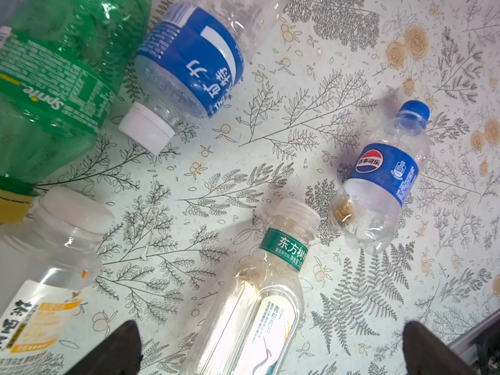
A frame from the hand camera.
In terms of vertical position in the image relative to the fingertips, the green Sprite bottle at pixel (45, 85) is further up.
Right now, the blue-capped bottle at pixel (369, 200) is 6.6 inches from the gripper tips.
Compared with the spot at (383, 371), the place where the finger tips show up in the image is higher.
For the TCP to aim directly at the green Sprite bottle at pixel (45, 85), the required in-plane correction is 4.6 inches to the left and 2.6 inches up.
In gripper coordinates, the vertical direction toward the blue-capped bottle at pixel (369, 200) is down.
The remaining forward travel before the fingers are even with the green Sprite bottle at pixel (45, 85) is 3.5 inches.
